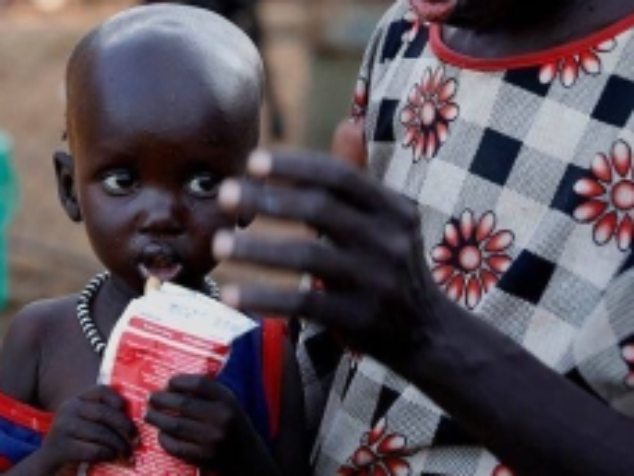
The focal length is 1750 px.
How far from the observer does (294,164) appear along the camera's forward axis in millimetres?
1293

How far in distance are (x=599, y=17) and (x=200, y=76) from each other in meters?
0.43

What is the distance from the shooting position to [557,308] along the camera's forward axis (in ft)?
5.22

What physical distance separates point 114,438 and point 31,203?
21.6 ft

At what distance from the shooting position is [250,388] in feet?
6.01

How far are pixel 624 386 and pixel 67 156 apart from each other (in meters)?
0.76

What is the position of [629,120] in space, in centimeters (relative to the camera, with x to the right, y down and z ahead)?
(28, -11, 158)

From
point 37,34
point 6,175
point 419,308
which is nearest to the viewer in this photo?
point 419,308

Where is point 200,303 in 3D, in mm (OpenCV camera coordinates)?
(-112, 62, 1683)

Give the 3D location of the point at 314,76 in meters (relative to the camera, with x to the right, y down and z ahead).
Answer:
(-0.01, -0.67, 7.20)

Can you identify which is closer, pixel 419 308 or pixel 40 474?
pixel 419 308

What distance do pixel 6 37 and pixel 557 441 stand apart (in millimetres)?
11829

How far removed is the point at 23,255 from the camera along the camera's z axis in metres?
7.35

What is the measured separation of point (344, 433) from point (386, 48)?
0.43 m

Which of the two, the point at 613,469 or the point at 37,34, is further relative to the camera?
the point at 37,34

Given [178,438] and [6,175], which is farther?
[6,175]

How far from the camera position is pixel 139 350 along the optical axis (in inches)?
66.6

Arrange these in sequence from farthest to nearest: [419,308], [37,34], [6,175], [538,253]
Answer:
[37,34], [6,175], [538,253], [419,308]

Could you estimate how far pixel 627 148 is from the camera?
1574 millimetres

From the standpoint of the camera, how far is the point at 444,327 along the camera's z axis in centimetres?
139

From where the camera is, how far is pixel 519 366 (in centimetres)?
142

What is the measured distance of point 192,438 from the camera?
5.44ft

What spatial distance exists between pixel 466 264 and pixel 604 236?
0.49 ft
